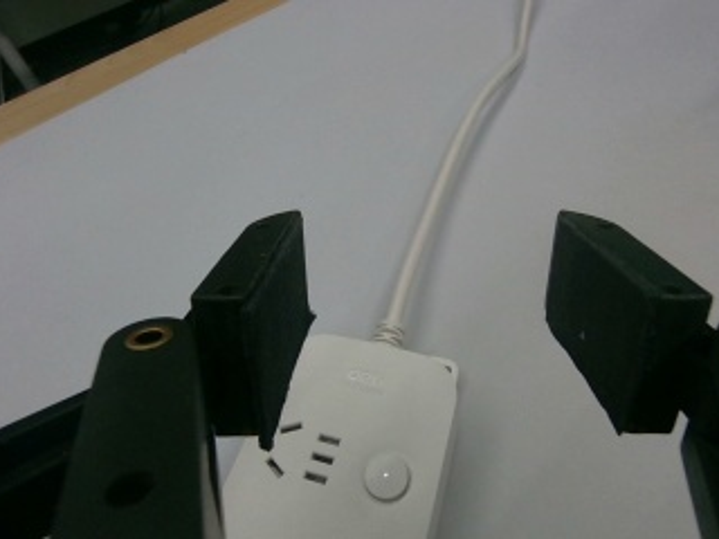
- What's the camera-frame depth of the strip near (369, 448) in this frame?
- About 6.5 inches from the camera.
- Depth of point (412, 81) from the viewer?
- The depth is 14.5 inches.
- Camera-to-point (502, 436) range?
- That's 7.5 inches.
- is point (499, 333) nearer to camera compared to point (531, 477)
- nope
